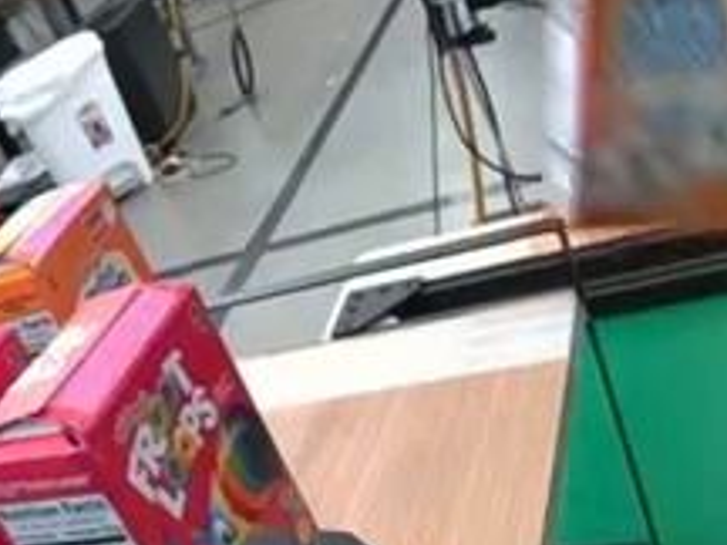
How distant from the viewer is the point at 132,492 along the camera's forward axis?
0.254 meters

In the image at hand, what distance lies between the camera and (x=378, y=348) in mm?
482

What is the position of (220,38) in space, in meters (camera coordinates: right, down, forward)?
(-0.697, -1.100, 5.265)

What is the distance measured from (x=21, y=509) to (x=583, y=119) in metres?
0.277

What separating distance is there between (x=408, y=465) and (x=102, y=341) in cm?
15.8

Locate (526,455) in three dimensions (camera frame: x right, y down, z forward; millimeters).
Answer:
(54, 64, 382)

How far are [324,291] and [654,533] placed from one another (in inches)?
94.71

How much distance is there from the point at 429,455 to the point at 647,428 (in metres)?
0.252

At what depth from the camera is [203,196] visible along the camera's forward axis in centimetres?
393.9

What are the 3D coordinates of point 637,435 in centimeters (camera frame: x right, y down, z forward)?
(14.6, 9.0, 61.3)

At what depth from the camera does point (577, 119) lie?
0.444 m

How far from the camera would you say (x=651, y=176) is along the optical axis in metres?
0.454

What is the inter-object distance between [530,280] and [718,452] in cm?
22.8

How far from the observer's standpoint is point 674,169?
455 millimetres

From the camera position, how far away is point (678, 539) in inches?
21.00

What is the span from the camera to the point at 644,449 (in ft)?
1.977

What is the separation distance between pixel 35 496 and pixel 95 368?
0.035 metres

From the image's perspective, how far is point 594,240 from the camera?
78.9 centimetres
